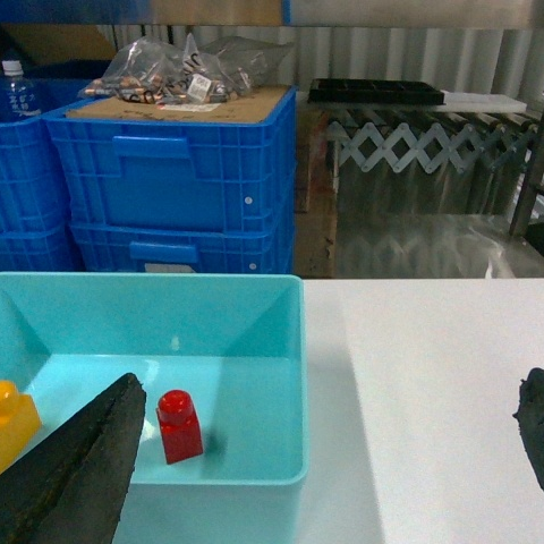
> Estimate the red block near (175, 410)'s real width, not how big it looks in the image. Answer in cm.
2.9 cm
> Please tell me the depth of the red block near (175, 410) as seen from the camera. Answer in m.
0.357 m
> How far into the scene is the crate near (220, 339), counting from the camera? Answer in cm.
48.4 cm
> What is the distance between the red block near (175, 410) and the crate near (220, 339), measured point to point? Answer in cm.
13.4 cm
